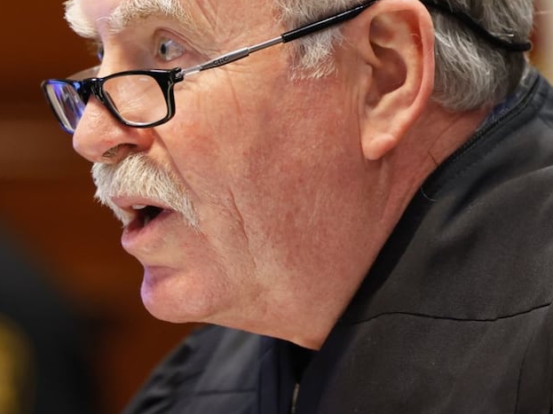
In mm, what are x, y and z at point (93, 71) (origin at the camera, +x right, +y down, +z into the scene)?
(-171, -127, 3330)

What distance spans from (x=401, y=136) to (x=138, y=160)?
0.24 metres

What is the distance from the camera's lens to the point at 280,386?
318 cm

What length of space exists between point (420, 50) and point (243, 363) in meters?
0.59

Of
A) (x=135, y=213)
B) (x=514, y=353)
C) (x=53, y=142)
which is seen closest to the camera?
(x=514, y=353)

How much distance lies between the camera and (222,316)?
3.09m

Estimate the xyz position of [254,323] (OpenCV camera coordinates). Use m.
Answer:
(-0.02, 0.10, 3.12)

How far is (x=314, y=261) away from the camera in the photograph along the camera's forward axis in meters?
3.05

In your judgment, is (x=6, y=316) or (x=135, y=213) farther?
(x=6, y=316)

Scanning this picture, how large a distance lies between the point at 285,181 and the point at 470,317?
0.28 meters

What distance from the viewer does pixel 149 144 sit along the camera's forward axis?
10.1ft

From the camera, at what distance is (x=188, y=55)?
3056 millimetres

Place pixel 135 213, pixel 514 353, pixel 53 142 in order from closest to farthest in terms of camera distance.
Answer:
pixel 514 353
pixel 135 213
pixel 53 142

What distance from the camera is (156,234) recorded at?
3.11 metres

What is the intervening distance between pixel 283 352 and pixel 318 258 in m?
0.21

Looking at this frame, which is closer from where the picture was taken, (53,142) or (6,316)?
(6,316)

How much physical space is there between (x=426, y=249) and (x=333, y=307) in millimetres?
163

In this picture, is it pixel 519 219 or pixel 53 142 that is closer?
pixel 519 219

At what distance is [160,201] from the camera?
10.1 feet

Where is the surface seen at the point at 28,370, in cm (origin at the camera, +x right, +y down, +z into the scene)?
(-46, 31, 664)

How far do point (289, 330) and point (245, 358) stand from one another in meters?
0.39

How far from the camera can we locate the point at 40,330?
676 centimetres

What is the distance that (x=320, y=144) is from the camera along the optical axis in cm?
302
